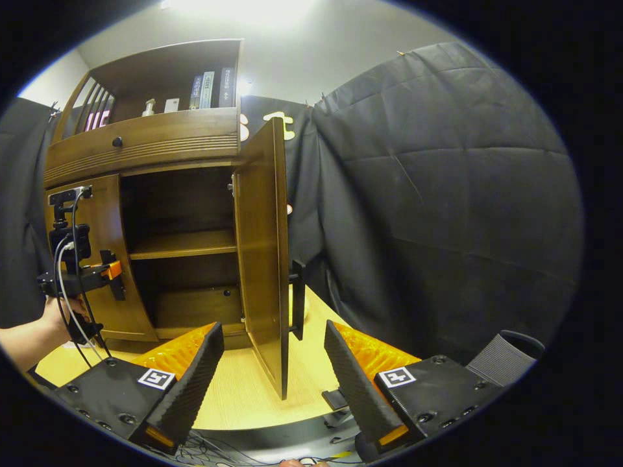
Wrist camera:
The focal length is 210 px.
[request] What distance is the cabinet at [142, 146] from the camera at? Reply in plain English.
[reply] Looks like 28.4 centimetres.
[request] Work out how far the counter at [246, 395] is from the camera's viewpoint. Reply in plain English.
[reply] 33.1 centimetres, roughly.
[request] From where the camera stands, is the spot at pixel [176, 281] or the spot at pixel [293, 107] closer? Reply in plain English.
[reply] The nearer one is the spot at pixel [176, 281].
